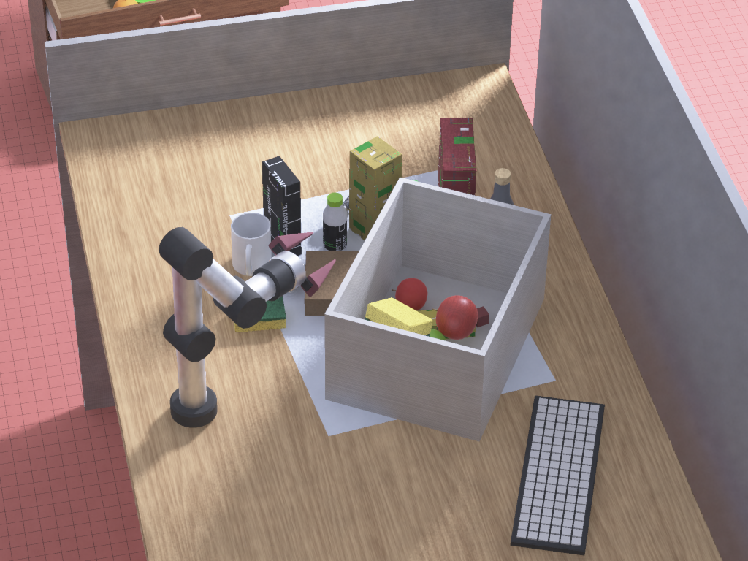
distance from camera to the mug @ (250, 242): 4.44 m.
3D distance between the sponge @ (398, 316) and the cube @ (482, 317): 0.28 m.
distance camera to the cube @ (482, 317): 4.39 m.
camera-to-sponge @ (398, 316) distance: 4.16 m.
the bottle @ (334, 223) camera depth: 4.48 m.
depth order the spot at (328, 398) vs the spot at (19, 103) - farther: The spot at (19, 103).
